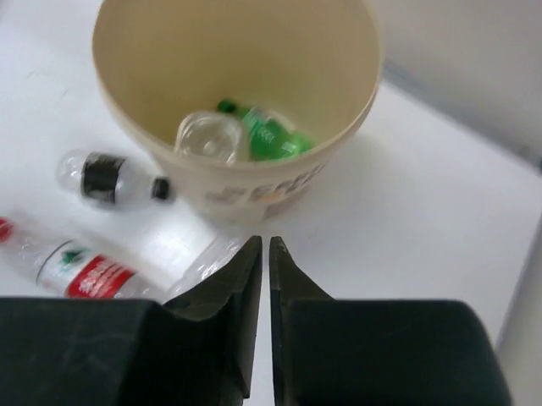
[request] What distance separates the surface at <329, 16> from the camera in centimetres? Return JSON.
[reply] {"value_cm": 33.5}
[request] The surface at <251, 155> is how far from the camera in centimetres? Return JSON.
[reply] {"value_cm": 46.7}
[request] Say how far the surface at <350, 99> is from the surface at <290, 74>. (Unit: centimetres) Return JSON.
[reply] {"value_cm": 11.3}
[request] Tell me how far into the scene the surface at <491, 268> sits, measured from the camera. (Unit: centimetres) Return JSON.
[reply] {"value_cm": 48.2}
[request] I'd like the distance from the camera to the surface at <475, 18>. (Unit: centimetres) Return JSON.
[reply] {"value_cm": 44.4}
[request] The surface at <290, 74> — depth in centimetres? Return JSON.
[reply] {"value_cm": 43.2}
